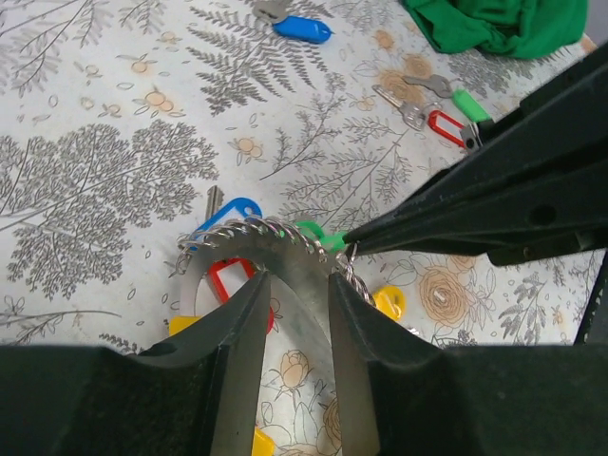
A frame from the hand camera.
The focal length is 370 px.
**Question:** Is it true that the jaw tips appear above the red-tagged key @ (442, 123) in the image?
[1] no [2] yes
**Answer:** [1]

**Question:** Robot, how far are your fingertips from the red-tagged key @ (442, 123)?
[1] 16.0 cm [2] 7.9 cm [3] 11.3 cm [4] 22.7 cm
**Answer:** [4]

